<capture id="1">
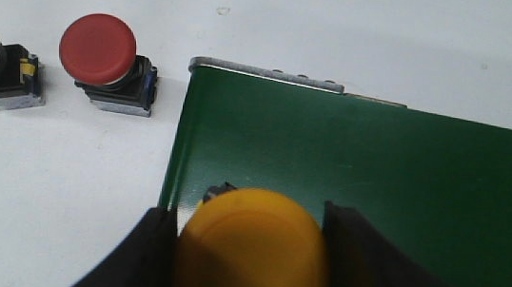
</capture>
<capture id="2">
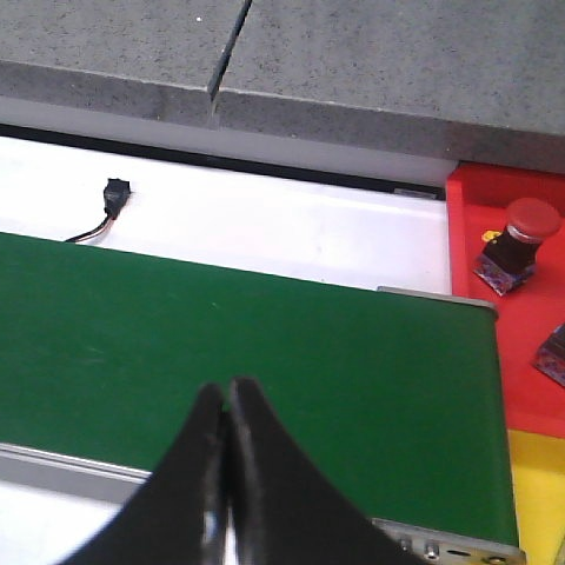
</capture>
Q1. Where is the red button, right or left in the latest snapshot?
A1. right

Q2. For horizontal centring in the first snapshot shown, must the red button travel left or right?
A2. right

